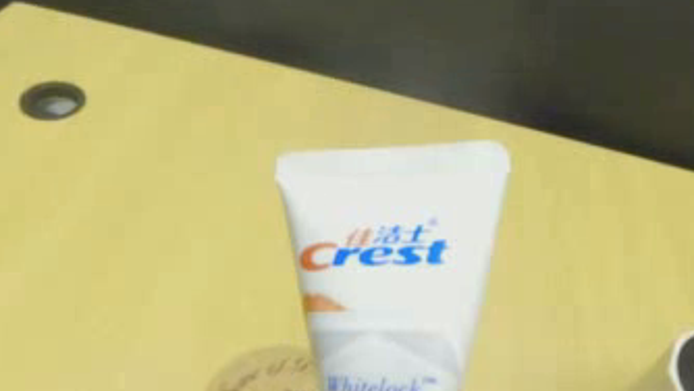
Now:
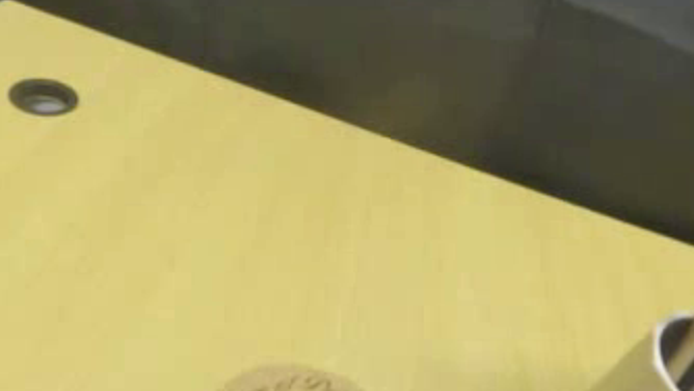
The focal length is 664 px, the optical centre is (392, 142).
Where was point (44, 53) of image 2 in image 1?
[53, 53]
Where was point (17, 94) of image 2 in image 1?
[28, 101]
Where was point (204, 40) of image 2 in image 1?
[213, 16]
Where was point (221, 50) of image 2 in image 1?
[230, 24]
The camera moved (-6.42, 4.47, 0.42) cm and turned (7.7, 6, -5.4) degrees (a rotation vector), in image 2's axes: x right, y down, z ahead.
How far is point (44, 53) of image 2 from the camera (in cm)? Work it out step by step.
In image 1: (53, 53)
Lens distortion: too large to triangulate
Depth by eye ≈ 61.3 cm
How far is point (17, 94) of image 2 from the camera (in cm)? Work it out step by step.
In image 1: (28, 101)
Lens distortion: too large to triangulate
Depth by eye ≈ 52.5 cm
